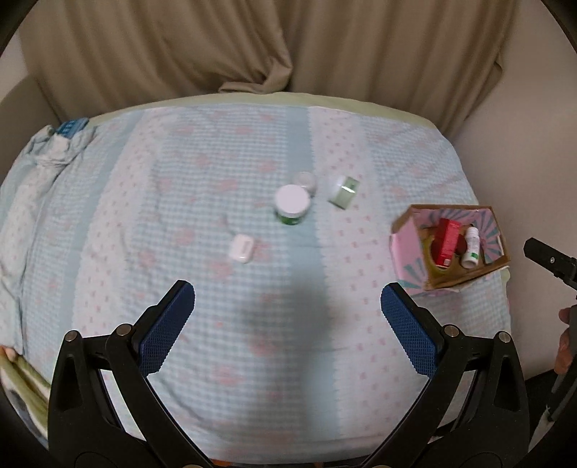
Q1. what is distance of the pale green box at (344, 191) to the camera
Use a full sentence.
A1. The pale green box at (344, 191) has a depth from the camera of 48.0 centimetres.

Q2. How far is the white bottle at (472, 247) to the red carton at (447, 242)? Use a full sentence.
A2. The straight-line distance between the white bottle and the red carton is 11.9 centimetres.

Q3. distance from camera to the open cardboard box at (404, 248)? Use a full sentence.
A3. The image puts the open cardboard box at (404, 248) at a depth of 43.3 centimetres.

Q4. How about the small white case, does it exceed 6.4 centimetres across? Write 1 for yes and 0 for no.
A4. 0

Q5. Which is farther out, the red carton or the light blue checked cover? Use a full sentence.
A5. Between the light blue checked cover and the red carton, the one that lies farther from the camera is the light blue checked cover.

